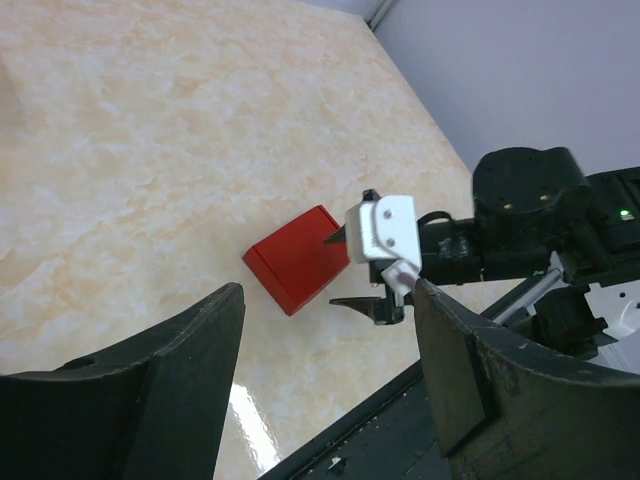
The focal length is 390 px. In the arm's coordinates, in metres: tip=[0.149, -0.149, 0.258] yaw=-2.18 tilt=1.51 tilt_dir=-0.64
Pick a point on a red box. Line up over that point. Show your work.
Red box: at (292, 262)
Going straight down, the gripper lands at: (179, 413)
Offset right in the picture ≈ 0.080 m
Offset up in the picture ≈ 0.161 m
Picture right, in the arm's axes = (cos(yaw), sin(yaw)) = (cos(-2.18), sin(-2.18)) = (-0.572, -0.820)
Picture up, in the arm's axes = (-sin(yaw), cos(yaw)) = (0.820, -0.572)
Move = offset right × picture right + offset up × picture up = 0.080 × (-0.572, -0.820) + 0.161 × (0.820, -0.572) = (0.086, -0.158) m
Target = tip + move = (0.149, -0.149) + (0.086, -0.158) = (0.235, -0.307) m
Length of the move = √(0.086² + (-0.158)²) = 0.180 m
Lined up before moving (within 0.02 m)? 0.180 ≥ 0.02, so no
